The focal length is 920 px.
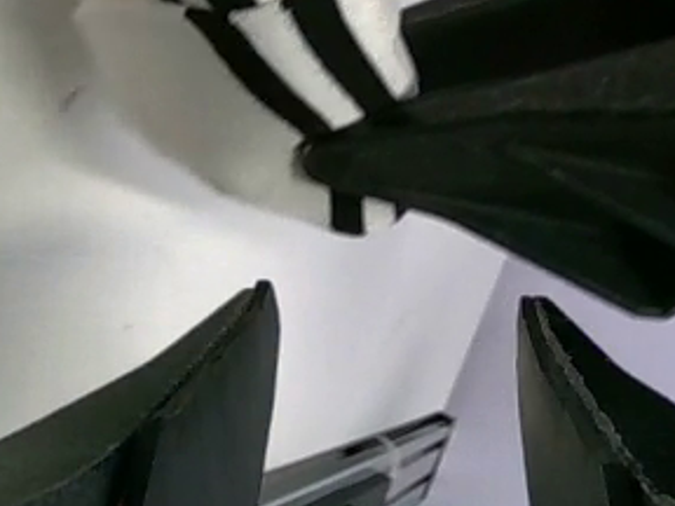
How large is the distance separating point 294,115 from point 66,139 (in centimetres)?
5.9

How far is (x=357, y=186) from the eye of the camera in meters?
0.170

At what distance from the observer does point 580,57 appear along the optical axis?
0.167 metres

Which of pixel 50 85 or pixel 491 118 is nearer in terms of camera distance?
pixel 491 118

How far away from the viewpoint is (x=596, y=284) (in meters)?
0.177

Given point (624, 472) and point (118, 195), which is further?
point (118, 195)

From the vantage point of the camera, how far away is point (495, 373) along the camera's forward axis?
2.423 ft

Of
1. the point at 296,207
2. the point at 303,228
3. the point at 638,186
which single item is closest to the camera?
the point at 638,186

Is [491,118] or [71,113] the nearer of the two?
[491,118]

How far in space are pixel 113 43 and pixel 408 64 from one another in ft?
0.162

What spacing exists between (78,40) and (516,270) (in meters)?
0.586

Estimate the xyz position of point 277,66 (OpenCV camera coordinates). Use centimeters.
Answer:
(-0.9, -2.8, 13.9)

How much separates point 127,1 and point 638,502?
11.3cm

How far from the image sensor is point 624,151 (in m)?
0.153

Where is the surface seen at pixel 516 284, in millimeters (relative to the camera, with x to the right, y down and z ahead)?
(145, 25, 731)

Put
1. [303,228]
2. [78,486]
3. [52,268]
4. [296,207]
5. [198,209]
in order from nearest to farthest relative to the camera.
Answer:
[78,486] < [296,207] < [52,268] < [198,209] < [303,228]

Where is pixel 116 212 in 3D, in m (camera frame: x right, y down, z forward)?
(-0.050, -0.010, 0.216)

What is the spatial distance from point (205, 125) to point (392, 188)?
36 mm

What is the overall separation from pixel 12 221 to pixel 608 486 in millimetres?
143

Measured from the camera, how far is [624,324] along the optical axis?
706 millimetres

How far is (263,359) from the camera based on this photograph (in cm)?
14.0

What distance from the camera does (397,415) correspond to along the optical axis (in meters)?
0.569

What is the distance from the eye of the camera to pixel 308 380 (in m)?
0.389
